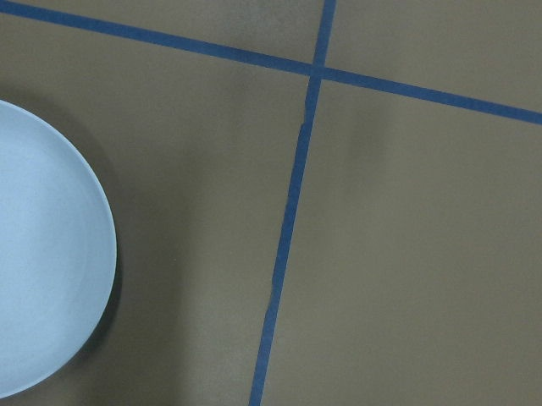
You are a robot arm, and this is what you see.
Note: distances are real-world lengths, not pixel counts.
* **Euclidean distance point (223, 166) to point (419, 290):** 20.0 cm
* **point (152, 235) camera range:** 32.1 cm
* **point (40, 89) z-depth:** 31.0 cm
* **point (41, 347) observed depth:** 31.0 cm
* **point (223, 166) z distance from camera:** 32.4 cm
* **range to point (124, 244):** 32.0 cm
